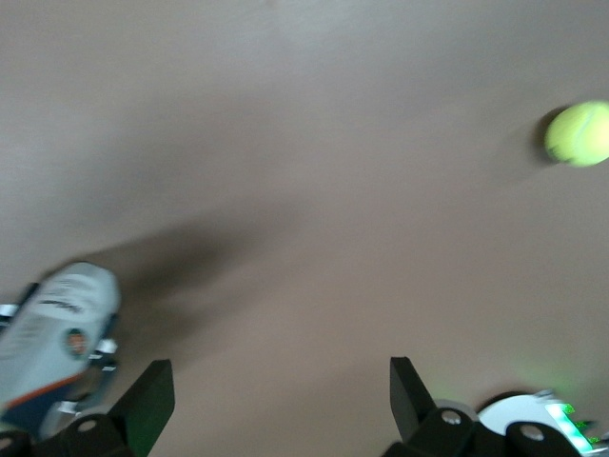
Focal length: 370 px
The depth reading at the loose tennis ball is 38.3 centimetres.
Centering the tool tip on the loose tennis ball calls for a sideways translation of 30.0 centimetres to the right.
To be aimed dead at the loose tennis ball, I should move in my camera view up.
